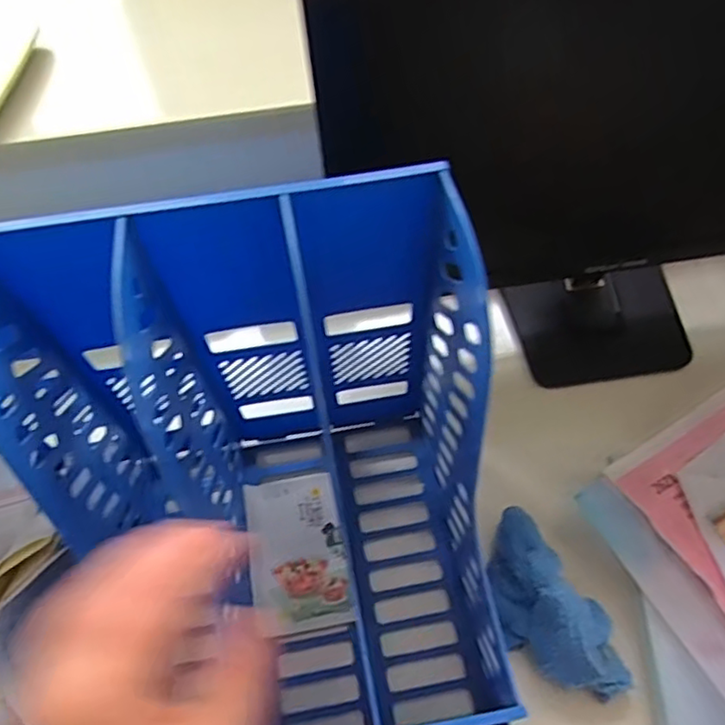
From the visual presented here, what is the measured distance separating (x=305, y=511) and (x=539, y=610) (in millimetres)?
204

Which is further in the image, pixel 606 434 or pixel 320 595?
pixel 606 434

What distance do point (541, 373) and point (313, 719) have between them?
393mm

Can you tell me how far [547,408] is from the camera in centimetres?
60.7

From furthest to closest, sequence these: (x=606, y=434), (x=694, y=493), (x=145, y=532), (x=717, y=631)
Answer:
(x=606, y=434), (x=694, y=493), (x=717, y=631), (x=145, y=532)

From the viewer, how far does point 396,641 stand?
0.496 metres

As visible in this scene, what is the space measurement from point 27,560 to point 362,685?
259mm

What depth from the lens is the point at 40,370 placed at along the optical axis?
38.8 cm

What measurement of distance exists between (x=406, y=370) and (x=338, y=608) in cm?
19.8

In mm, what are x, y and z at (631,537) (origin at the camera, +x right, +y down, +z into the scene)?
(210, 137, 490)

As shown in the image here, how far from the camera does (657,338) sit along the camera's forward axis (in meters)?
0.628

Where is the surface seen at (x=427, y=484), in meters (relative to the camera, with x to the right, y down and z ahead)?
(0.057, 0.108, 0.552)

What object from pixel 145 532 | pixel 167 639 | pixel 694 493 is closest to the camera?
pixel 167 639

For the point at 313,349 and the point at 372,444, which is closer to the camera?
the point at 313,349

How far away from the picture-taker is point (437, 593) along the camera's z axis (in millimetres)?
514

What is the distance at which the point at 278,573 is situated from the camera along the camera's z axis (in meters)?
0.517

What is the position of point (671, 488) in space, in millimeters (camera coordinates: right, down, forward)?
(255, 104, 518)

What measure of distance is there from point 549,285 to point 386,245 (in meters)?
0.309

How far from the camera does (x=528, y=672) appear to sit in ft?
1.611

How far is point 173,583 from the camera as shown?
0.221 meters

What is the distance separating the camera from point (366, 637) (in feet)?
1.617

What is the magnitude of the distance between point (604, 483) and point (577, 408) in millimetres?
134

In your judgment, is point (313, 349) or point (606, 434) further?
point (606, 434)
